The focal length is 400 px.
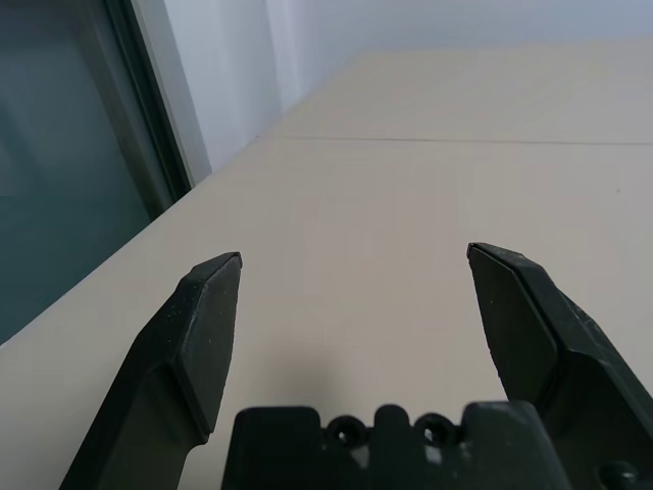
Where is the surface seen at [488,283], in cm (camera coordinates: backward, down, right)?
(-11.3, 1.0, 4.5)

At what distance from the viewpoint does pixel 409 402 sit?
0.650 ft

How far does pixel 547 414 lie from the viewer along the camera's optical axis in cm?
8.5

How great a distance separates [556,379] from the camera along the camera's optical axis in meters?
0.081

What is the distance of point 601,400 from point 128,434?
3.33 inches

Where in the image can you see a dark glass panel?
(61, 162)

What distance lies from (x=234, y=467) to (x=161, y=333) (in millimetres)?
36

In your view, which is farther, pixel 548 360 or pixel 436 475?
pixel 548 360

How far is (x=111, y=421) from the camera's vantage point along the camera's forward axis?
2.69 inches

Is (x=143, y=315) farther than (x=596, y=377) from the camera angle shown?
Yes

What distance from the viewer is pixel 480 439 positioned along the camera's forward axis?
6.1 cm

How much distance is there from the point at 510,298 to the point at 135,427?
0.283 feet

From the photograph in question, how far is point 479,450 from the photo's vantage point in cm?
6.0

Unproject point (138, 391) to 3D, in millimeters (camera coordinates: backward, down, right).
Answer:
(-73, 26, -35)

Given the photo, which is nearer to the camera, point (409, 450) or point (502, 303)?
point (409, 450)

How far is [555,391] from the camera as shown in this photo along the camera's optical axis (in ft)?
0.271

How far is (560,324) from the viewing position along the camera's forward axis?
0.083 metres
